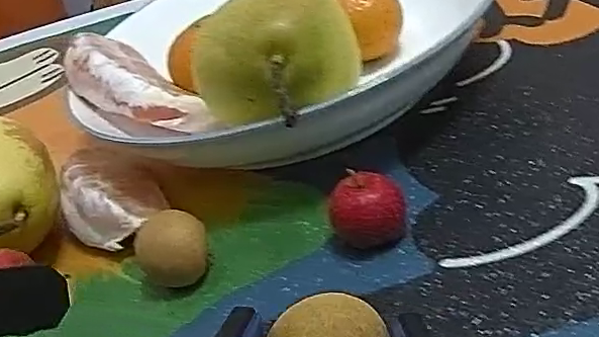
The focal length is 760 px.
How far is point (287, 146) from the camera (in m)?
0.27
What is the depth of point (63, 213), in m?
0.29
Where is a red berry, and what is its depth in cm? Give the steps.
Position in the image: (366, 205)
Opposite edges: (327, 210), (406, 210)
Apparent size = 406 − 327 = 79 px
True size ≈ 2.5 cm
Distance = focal length × true size / apparent size = 760 × 2.5 / 79 = 24.1 cm
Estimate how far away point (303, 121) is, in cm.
25.4
